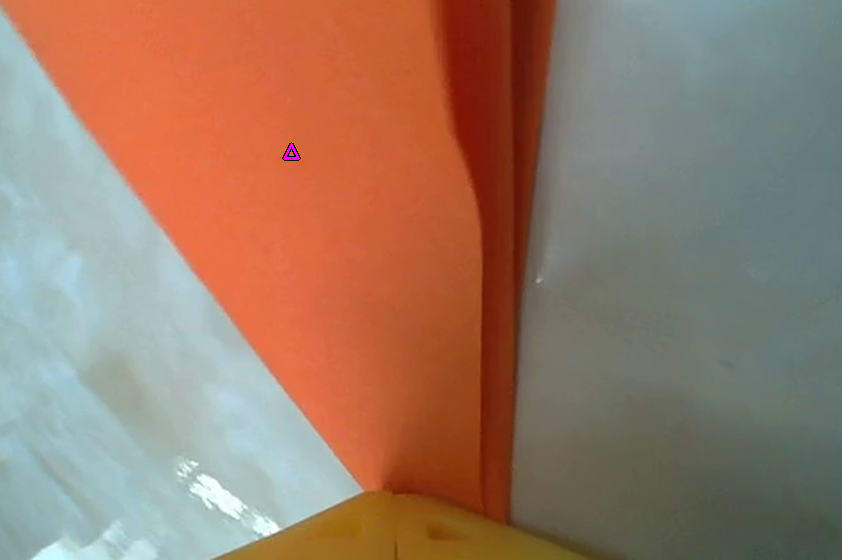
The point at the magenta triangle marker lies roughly 5.2 centimetres from the fingertips.
